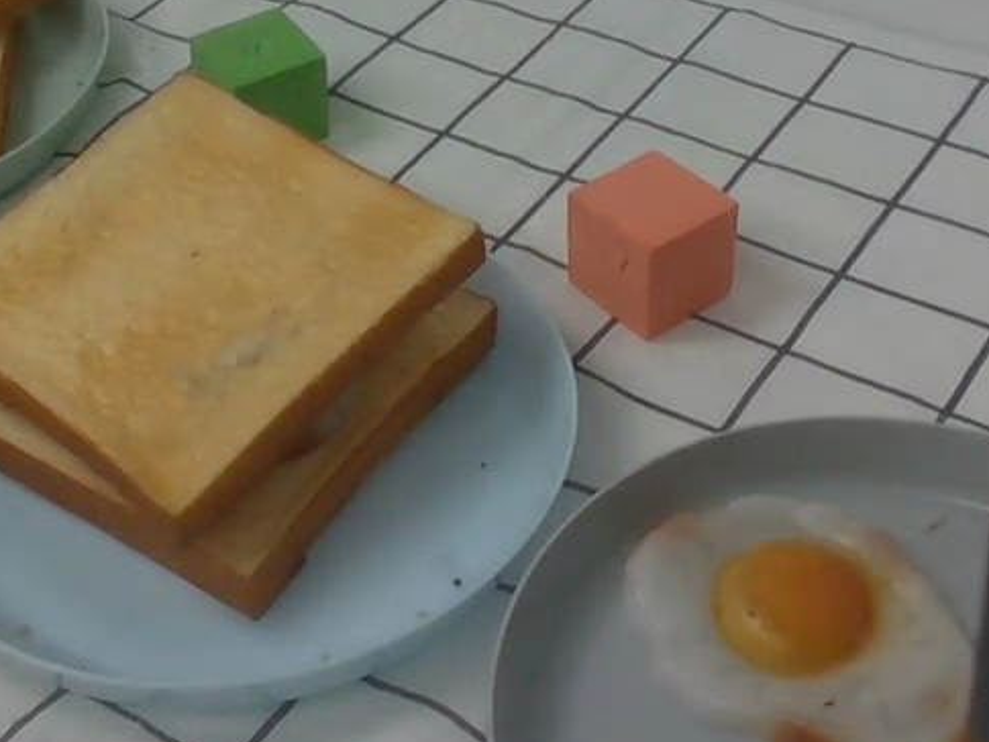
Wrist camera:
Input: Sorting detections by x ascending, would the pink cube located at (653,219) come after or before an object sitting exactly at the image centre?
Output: after
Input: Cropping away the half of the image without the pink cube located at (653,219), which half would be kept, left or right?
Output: right
